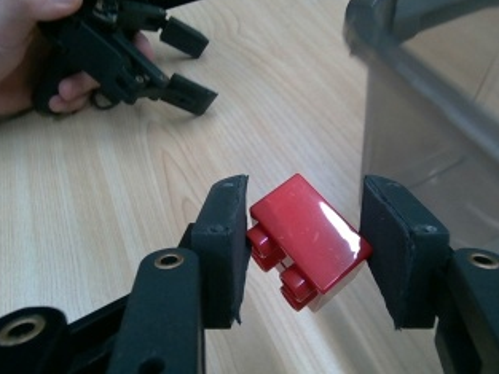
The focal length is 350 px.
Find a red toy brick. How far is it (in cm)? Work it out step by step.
Location: (306, 242)
Edge pixels: (264, 198), (338, 285)
Size in pixels = √((338 − 264)² + (285 − 198)²) = 114 px
True size ≈ 3.2 cm
Depth = focal length × true size / size in pixels = 350 × 3.2 / 114 = 9.8 cm
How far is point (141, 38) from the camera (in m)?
0.298
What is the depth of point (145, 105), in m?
0.300
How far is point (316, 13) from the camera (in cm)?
37.6
